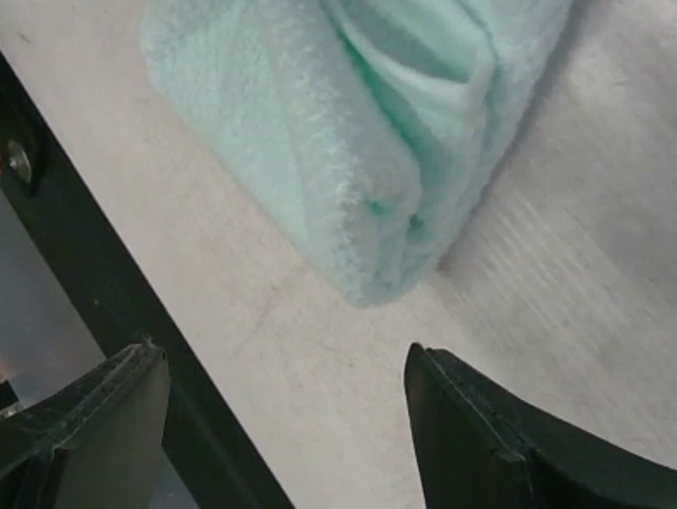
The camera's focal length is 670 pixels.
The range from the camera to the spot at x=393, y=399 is twenty-six centimetres.
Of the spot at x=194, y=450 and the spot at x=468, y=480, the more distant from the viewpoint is the spot at x=194, y=450.
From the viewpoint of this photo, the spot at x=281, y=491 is thirty-six centimetres away.
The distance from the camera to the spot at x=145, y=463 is twelve centimetres.
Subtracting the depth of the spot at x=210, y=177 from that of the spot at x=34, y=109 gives eleven centimetres.
